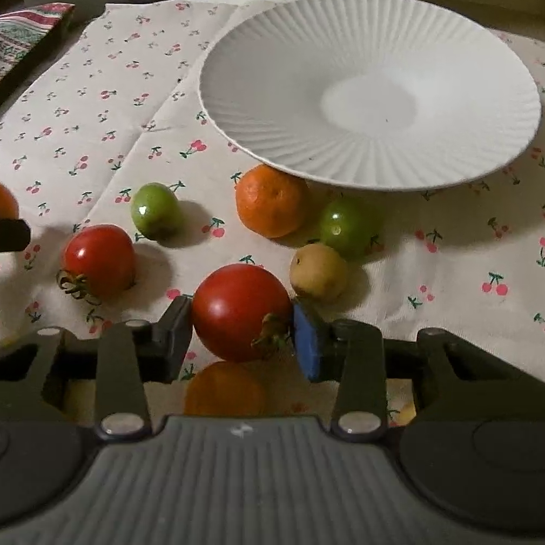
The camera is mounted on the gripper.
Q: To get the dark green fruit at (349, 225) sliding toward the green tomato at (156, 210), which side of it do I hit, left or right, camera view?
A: Right.
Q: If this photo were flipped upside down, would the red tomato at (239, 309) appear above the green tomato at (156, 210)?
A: Yes.
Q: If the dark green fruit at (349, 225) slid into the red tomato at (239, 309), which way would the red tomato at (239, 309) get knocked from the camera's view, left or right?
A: Left.
